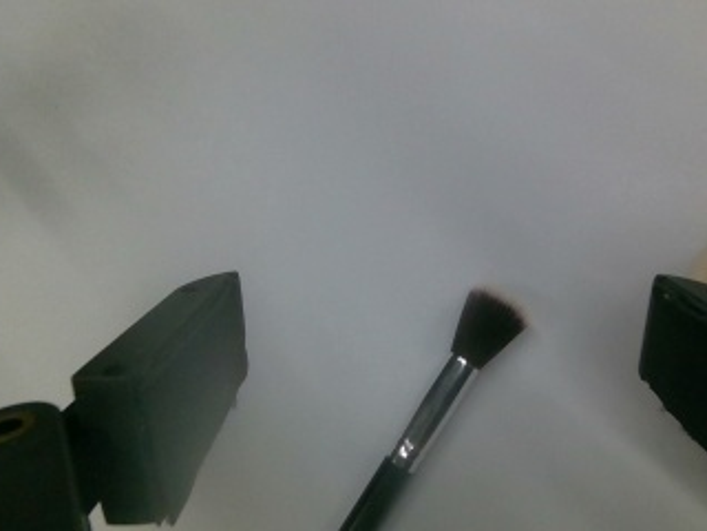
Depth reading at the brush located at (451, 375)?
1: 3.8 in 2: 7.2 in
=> 2
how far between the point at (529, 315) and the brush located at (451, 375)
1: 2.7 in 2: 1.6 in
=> 2
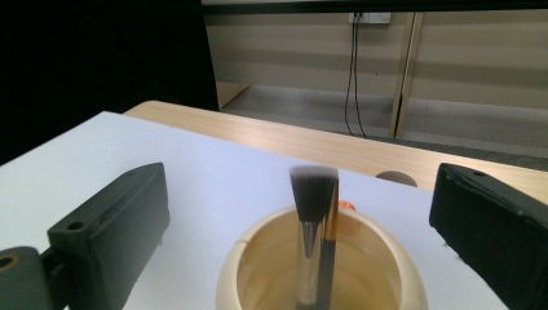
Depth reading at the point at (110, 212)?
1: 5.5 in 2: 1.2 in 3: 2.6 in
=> 3
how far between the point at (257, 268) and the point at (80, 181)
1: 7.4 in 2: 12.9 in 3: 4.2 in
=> 2
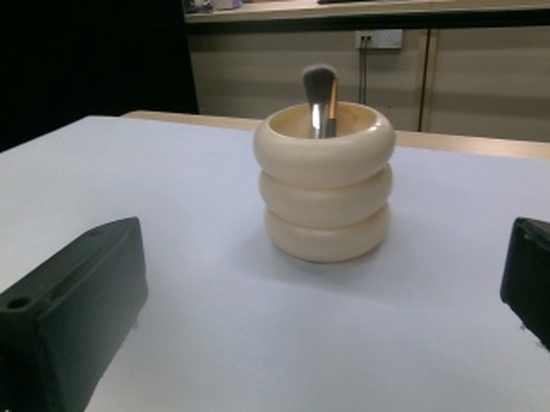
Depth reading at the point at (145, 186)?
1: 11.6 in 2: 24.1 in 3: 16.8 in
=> 3
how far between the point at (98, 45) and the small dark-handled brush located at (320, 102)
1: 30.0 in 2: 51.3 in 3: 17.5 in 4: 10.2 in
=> 2
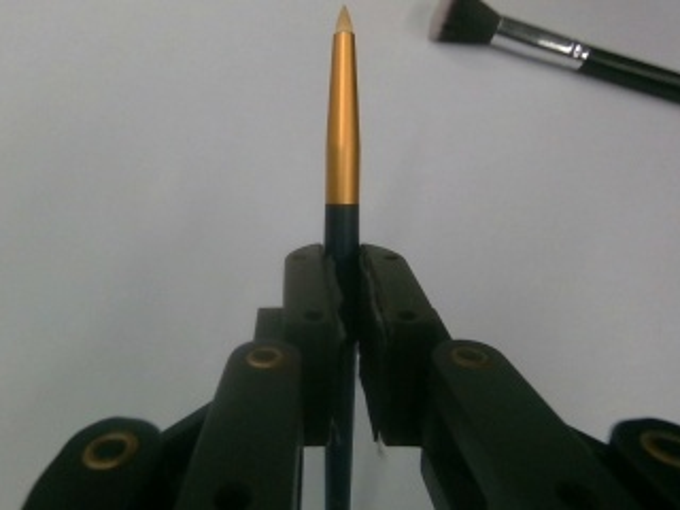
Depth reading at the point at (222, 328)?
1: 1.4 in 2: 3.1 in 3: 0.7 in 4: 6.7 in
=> 4
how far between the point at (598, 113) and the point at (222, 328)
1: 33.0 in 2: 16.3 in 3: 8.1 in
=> 3
